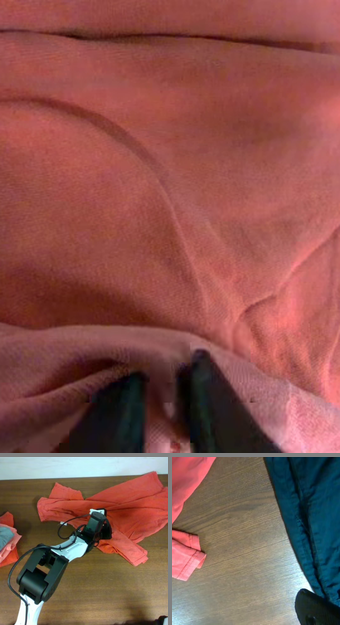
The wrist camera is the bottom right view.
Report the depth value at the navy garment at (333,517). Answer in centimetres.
approx. 26.9 centimetres
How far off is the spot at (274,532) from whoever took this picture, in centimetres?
approx. 28.5 centimetres
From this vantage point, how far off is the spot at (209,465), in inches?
approx. 9.9 inches
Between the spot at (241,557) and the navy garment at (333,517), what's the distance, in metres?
approx. 0.169 metres
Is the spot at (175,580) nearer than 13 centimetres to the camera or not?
no
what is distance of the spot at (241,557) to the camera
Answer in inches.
approx. 11.5 inches
